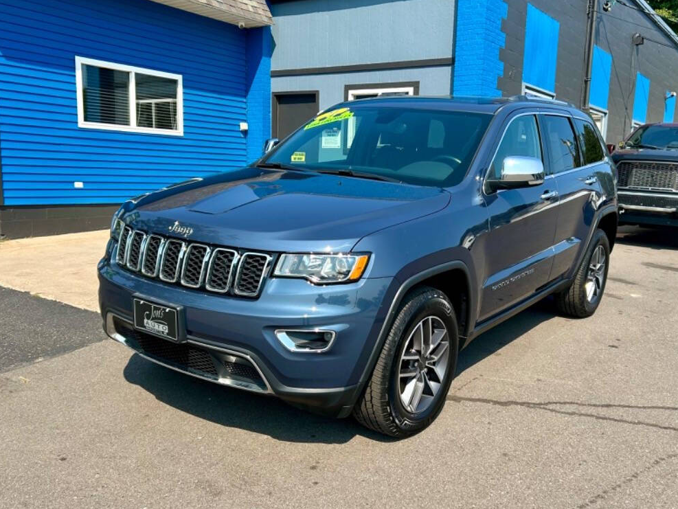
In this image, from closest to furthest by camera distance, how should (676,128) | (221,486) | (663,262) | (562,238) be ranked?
(221,486) → (562,238) → (663,262) → (676,128)

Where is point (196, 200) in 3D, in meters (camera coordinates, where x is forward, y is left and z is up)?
(3.77, 0.79, 0.29)

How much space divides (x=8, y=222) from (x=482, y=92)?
25.6ft

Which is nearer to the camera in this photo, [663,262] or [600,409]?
[600,409]

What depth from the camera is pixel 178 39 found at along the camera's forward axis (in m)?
12.2

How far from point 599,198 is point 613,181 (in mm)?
568

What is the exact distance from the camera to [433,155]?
432 centimetres

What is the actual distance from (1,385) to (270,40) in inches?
433

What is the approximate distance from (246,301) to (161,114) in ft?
31.9

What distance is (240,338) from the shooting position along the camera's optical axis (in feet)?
10.2

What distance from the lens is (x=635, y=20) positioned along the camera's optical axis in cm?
2087

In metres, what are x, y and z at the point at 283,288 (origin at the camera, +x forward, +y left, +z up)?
(3.10, 0.25, -0.16)

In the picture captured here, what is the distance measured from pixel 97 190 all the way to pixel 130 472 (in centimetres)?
847

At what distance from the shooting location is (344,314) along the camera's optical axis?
10.1 ft

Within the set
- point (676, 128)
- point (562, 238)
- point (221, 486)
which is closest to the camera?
point (221, 486)

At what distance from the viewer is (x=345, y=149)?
468 cm

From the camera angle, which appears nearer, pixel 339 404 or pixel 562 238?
pixel 339 404

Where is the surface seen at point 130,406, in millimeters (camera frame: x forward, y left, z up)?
(3965, 1223, -897)

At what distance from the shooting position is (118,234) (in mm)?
3888

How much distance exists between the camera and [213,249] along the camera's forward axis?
328 centimetres

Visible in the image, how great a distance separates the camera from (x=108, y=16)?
35.7 feet

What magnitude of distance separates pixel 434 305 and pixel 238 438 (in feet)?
4.14

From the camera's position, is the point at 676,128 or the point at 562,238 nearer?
the point at 562,238
